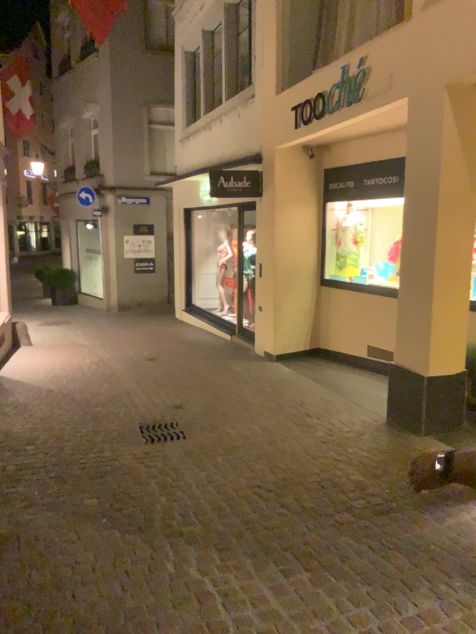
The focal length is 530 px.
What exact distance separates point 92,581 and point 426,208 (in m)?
3.38

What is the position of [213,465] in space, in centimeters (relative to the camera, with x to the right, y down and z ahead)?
(-17, 113, 385)

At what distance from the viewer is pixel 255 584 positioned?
249cm

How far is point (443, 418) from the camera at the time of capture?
4.32m

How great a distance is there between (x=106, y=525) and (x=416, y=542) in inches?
66.3

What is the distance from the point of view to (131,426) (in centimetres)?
473

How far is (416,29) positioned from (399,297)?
2.10m

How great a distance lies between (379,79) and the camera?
14.8 feet

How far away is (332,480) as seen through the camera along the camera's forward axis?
354 centimetres

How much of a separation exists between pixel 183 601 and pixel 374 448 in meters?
2.16

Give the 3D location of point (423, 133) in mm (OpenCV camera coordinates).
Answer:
(1436, -1356, 4090)

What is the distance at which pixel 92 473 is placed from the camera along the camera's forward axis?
3.72 meters

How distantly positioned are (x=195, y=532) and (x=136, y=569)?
440 mm

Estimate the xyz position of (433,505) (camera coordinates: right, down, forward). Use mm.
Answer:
(1167, 1158, 3156)

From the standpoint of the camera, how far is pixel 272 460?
12.8 feet

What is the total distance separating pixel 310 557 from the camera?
2.69m

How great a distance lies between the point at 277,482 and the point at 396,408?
1.50 meters

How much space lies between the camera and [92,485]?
3518 millimetres
